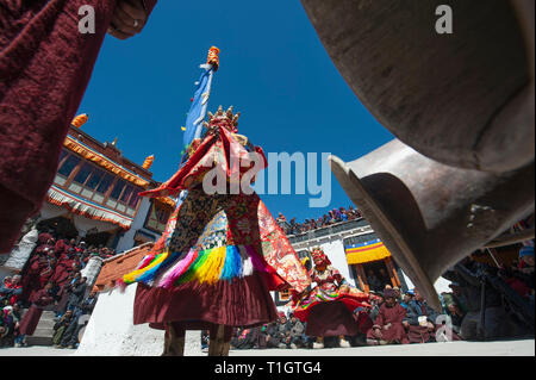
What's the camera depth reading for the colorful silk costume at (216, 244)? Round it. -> The colorful silk costume at (216, 244) has a depth from the camera of 1.7 meters.
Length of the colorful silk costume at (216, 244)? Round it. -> Lengthwise, the colorful silk costume at (216, 244) comes in at around 1.4 meters.
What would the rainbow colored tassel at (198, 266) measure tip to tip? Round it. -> A ruler laid along the rainbow colored tassel at (198, 266) would read about 0.9 meters.
